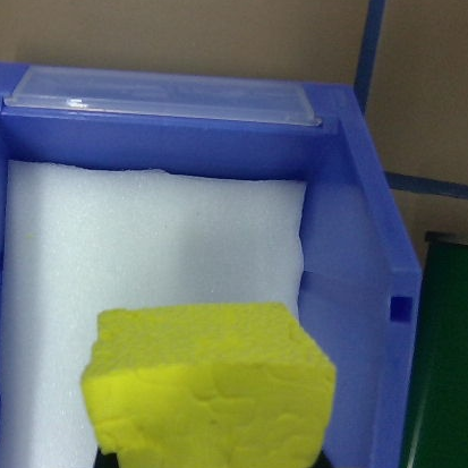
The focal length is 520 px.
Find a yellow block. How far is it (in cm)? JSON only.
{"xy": [207, 397], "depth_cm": 12.5}
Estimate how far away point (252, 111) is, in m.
0.261
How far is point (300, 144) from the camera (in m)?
0.272
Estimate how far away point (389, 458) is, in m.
0.204
